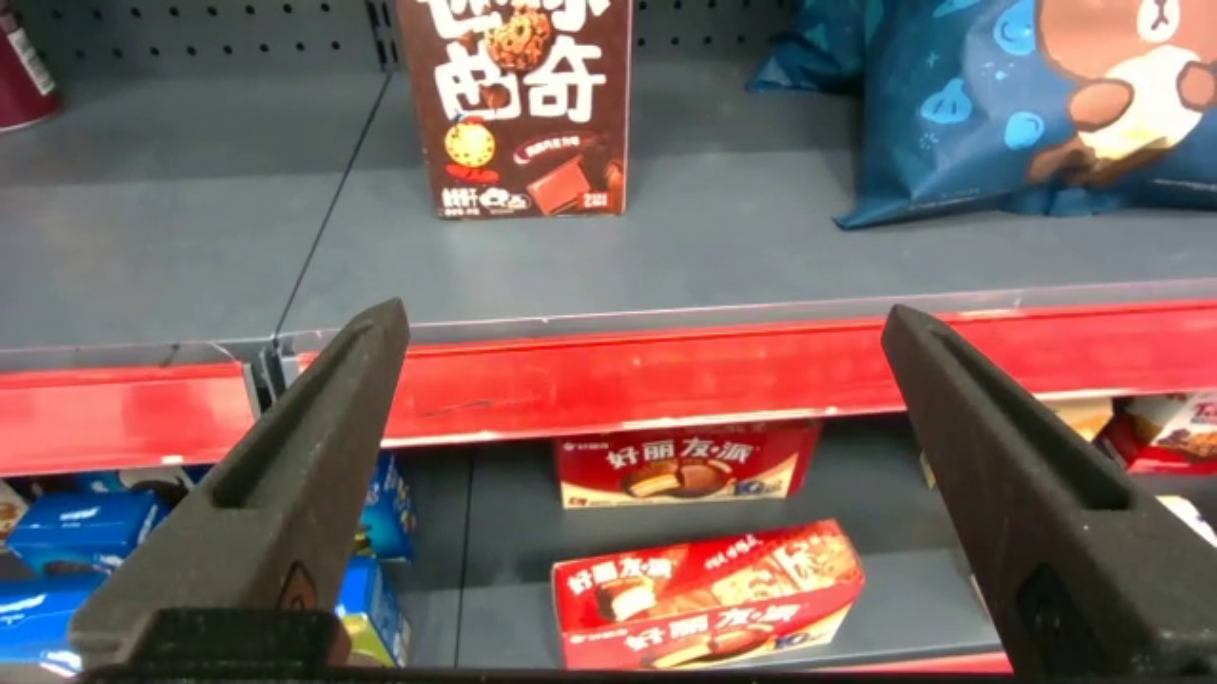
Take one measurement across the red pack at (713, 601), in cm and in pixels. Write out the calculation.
Actual size ~ 24.1 cm
Edges: (560, 626), (864, 578)
Apparent size = sqrt((864 - 560)**2 + (626 - 578)**2) = 308 px
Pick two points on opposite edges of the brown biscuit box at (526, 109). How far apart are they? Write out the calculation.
Actual size ~ 8.8 cm
Edges: (417, 109), (626, 109)
Apparent size = 626 - 417 = 209 px
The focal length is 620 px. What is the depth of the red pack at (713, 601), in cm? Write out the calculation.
Distance from the camera = focal length * actual size / apparent size = 620 * 24.1 / 308 = 48.5 cm
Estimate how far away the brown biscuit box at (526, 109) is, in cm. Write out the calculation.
Distance from the camera = focal length * actual size / apparent size = 620 * 8.8 / 209 = 26.1 cm
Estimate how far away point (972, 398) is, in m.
0.10
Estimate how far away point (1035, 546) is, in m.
0.08
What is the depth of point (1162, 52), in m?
0.24
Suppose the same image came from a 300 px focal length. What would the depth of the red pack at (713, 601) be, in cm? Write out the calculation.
Distance from the camera = focal length * actual size / apparent size = 300 * 24.1 / 308 = 23.5 cm
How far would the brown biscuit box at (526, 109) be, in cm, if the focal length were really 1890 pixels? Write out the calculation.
Distance from the camera = focal length * actual size / apparent size = 1890 * 8.8 / 209 = 79.6 cm
